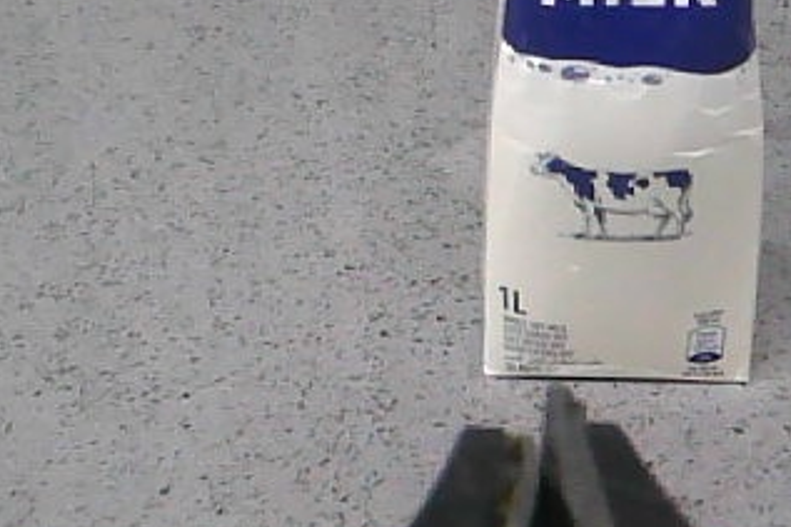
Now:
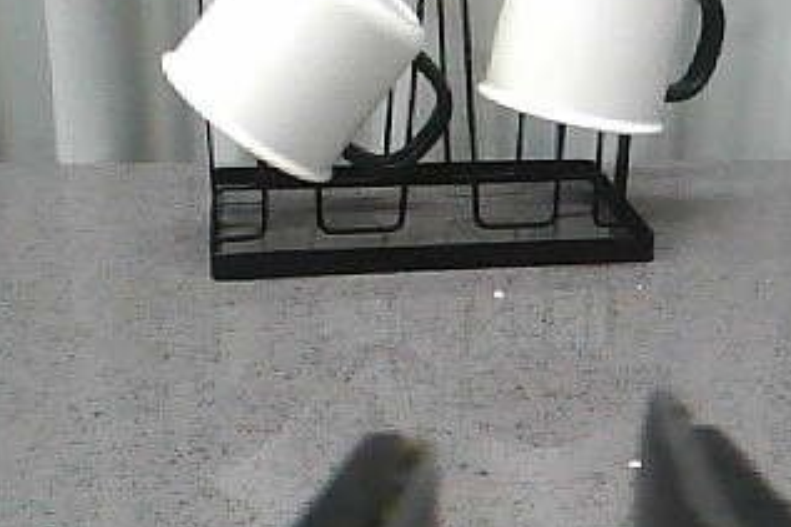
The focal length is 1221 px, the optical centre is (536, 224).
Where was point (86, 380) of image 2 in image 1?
[305, 65]
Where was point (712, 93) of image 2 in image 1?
out of view
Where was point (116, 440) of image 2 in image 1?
[340, 131]
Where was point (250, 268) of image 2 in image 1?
out of view
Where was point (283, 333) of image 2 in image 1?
hidden
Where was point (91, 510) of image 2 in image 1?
[320, 205]
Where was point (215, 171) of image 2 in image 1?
out of view
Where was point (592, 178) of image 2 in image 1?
out of view
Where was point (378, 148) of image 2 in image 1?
out of view
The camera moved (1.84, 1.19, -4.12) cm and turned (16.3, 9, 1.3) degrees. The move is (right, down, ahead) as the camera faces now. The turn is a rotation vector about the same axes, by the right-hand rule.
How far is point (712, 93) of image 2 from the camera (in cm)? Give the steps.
Same point in image 1: out of view, so can't triangulate
Estimated depth ≈ 80.9 cm
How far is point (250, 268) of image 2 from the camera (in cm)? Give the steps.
Same point in image 1: out of view, so can't triangulate
Estimated depth ≈ 60.3 cm
